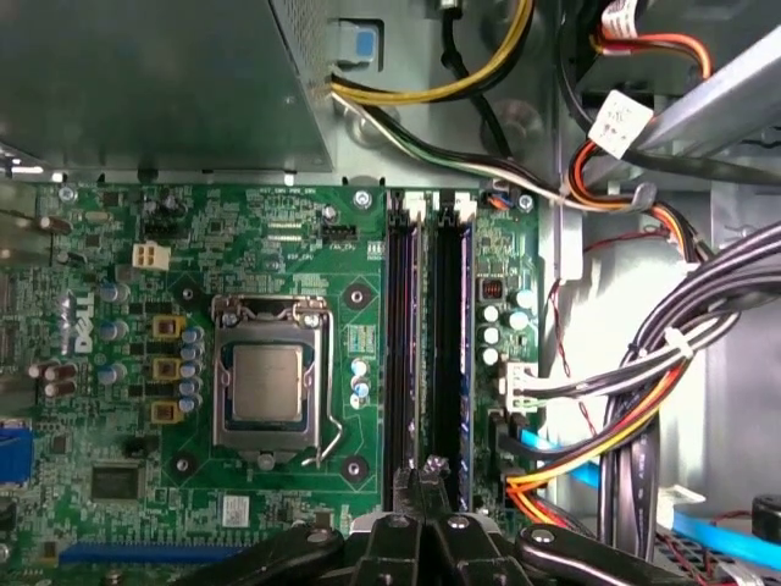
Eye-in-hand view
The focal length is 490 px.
What's the z-distance of the white tag seen at (622, 119) from the camera, in cm? -> approx. 14.2 cm
the white tag seen at (622, 119), width
[cm] -> approx. 1.4 cm
Give your best guess for how wide the square metal processor socket is. [cm] -> approx. 3.0 cm
Any idea how far the white tag seen at (622, 119) is from the green motherboard seen at (193, 338), in cm? -> approx. 17.9 cm
